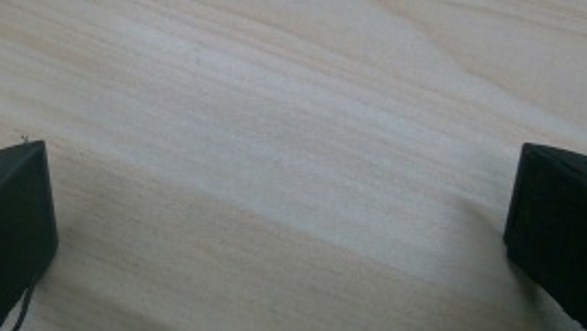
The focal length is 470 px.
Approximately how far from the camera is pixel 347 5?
12.6 cm

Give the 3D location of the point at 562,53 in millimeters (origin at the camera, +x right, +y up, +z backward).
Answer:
(68, 29, -127)

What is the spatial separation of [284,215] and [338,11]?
5.8cm

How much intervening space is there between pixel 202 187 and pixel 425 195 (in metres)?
0.049

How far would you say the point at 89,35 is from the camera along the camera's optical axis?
114 mm

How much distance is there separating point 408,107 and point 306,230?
4.0 centimetres

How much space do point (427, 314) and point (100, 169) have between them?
7.4 centimetres

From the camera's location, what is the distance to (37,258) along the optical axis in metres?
0.073

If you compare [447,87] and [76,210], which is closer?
[76,210]

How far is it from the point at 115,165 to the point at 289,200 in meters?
0.039

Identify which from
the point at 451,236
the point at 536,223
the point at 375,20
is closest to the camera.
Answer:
the point at 536,223

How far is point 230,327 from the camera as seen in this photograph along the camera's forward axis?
0.304 ft

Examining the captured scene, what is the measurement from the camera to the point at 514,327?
0.326ft

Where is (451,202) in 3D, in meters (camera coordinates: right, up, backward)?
(0.034, -0.008, -0.108)

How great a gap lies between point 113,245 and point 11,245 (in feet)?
0.101

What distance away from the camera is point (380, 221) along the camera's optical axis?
104mm

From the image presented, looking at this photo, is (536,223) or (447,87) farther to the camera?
(447,87)

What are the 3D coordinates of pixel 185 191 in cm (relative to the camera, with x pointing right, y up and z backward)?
(-2.4, -0.6, -10.2)

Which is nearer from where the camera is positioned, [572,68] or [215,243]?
[215,243]

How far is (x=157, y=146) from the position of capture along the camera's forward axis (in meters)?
0.105

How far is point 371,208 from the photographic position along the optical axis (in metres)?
0.105

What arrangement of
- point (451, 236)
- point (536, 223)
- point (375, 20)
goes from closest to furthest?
point (536, 223) → point (451, 236) → point (375, 20)

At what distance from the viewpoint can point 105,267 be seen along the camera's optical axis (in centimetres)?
9.4
